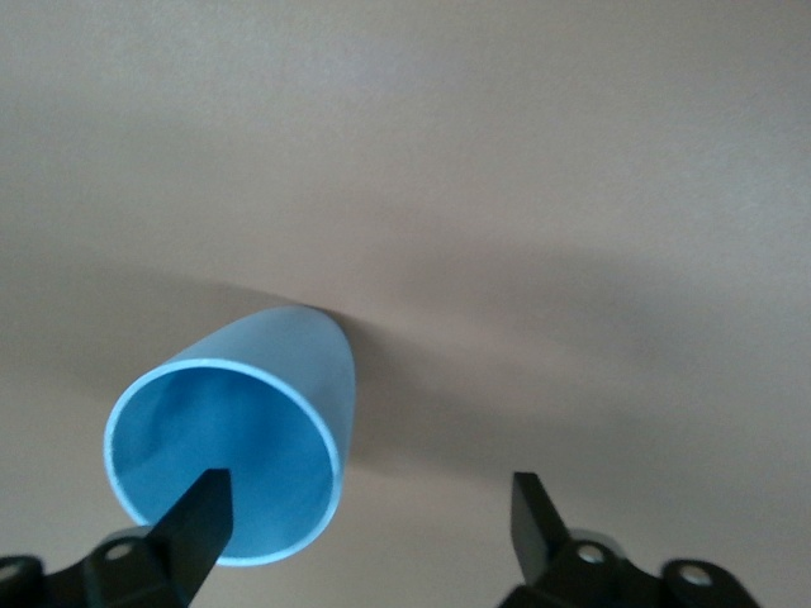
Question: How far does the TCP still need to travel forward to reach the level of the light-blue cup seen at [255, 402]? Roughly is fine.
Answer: ~8 centimetres

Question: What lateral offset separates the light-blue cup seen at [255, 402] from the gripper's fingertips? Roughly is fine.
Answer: left by 7 centimetres

